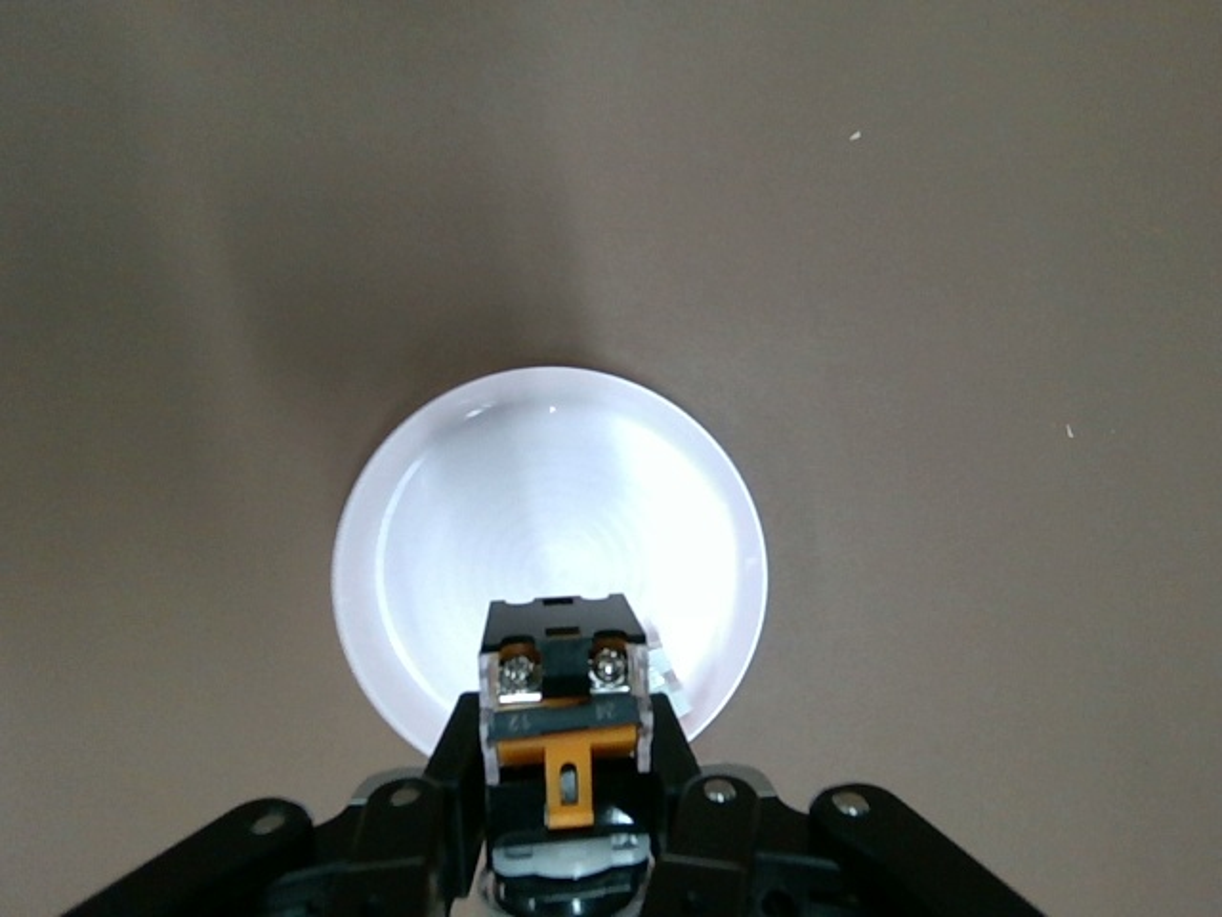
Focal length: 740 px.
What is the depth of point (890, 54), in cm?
31.9
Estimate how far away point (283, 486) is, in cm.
32.1
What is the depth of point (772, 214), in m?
0.322
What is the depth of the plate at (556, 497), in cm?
31.7
